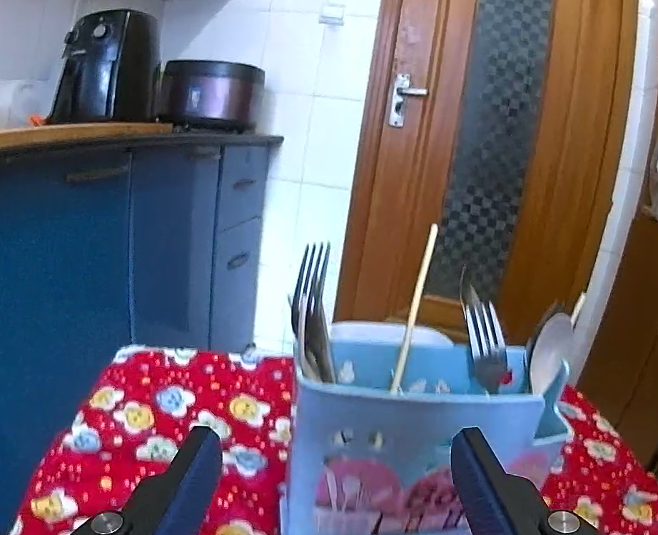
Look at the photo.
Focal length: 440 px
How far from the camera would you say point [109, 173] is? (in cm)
64.3 cm

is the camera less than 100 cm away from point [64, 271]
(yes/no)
Yes

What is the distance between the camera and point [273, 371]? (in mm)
465 mm

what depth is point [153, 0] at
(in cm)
130.3 cm

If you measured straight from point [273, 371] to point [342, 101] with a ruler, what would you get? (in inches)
44.6 in

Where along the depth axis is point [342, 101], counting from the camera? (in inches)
54.3 in

